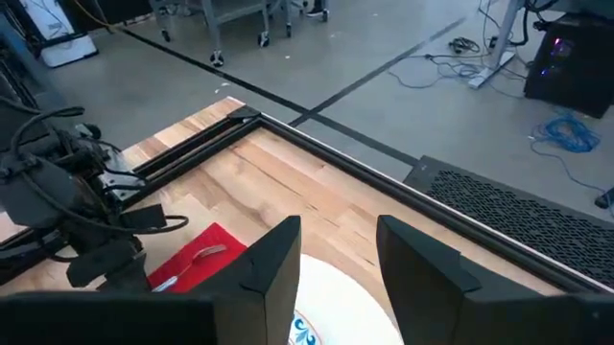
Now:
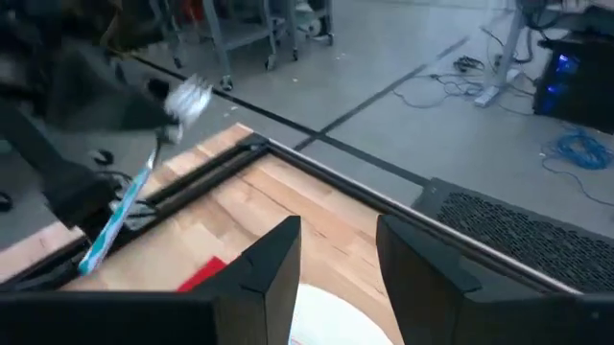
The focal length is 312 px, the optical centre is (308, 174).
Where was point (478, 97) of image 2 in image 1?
[471, 79]
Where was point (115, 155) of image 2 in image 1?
[102, 129]
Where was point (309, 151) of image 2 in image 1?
[301, 128]
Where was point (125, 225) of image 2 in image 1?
[113, 196]
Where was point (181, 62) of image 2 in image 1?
[170, 36]
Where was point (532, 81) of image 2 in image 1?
[526, 64]
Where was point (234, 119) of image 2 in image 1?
[225, 94]
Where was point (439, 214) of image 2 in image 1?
[430, 191]
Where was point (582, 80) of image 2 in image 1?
[575, 63]
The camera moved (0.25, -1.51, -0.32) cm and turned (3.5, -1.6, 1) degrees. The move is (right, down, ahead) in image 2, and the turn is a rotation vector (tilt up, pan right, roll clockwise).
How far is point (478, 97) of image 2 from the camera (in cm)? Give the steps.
Same point in image 1: (471, 79)
Lens distortion: small
Corrected for the turn = (471, 79) rotated by (-3.5, 1.6, -1) degrees = (478, 95)
Disparity in y = 95 - 97 = -2 px, too small to triangulate
Estimated depth ~ 235.1 cm
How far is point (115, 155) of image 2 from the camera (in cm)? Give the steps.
Same point in image 1: (102, 129)
Lens distortion: small
Corrected for the turn = (102, 129) rotated by (-3.5, 1.6, -1) degrees = (115, 152)
Disparity in y = 152 - 155 = -3 px, too small to triangulate
Estimated depth ~ 232.5 cm
